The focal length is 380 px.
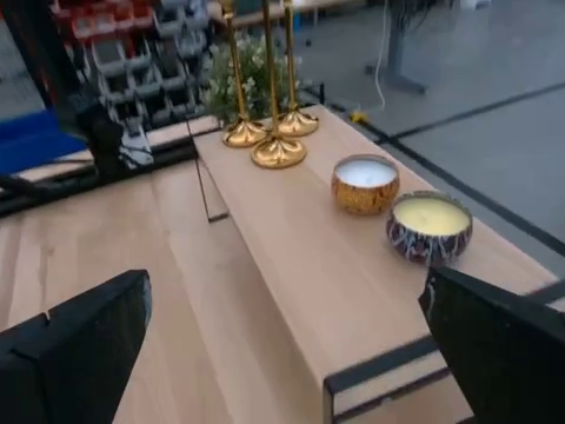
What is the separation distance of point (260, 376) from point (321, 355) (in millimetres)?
174

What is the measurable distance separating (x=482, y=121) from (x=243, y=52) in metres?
2.404

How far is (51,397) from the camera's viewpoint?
58 mm

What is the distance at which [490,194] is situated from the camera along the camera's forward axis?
198.8 centimetres

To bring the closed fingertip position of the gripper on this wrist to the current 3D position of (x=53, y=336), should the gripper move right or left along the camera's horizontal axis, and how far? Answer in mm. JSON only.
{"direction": "left", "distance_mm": 40}

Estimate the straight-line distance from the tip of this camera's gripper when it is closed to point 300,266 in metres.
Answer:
0.213

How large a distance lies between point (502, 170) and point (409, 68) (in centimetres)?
164.9

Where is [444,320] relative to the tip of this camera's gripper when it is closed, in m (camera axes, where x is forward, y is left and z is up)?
(-0.012, -0.039, -0.007)

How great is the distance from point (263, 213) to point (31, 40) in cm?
48.0

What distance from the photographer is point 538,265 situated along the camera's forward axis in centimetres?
30.6

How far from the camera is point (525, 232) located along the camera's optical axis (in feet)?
5.776

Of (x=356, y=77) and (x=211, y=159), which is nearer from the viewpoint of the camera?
(x=211, y=159)

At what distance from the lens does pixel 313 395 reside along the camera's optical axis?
1.267ft

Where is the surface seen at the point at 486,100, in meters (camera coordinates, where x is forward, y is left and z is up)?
(2.827, -1.435, 0.788)

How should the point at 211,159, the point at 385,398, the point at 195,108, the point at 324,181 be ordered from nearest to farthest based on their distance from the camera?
the point at 385,398 → the point at 324,181 → the point at 211,159 → the point at 195,108

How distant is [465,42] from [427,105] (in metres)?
1.493

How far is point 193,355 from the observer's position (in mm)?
427

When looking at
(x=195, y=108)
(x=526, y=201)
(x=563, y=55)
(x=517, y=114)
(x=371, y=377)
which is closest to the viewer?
(x=371, y=377)

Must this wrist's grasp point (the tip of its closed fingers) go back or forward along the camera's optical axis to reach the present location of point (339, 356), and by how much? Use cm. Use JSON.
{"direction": "forward", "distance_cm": 14.6}

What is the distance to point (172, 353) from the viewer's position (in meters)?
0.429

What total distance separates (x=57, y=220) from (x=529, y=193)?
6.848ft

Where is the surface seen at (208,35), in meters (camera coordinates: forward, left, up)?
(2.239, 0.441, 1.047)

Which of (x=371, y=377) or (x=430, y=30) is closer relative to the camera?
(x=371, y=377)

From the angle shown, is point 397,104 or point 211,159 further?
point 397,104

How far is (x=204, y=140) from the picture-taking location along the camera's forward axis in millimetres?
517

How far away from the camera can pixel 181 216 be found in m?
0.631

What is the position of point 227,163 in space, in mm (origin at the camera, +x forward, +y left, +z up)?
(463, 68, 60)
